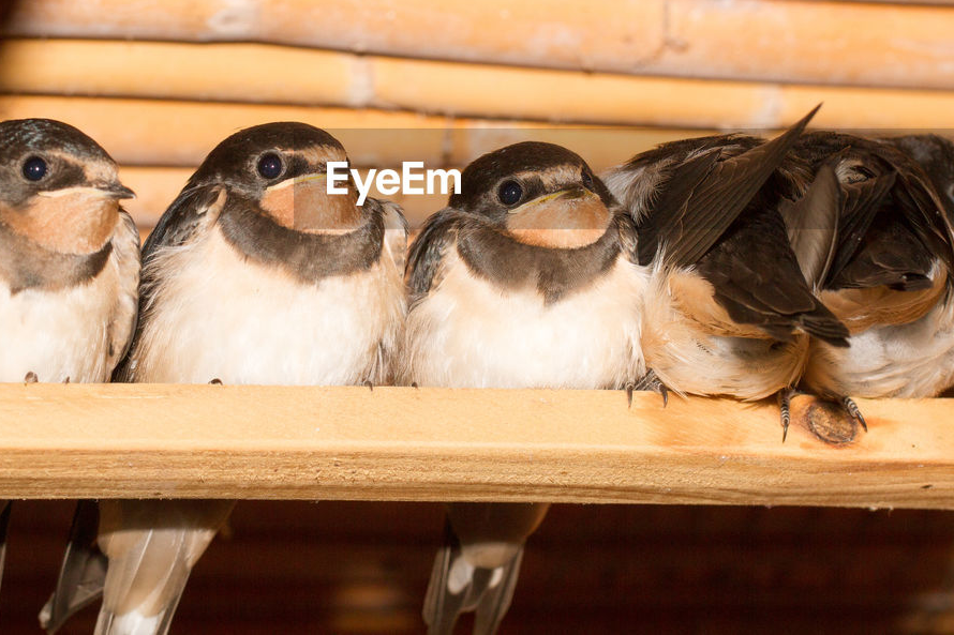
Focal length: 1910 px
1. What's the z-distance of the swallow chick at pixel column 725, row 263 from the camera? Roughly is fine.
40 cm
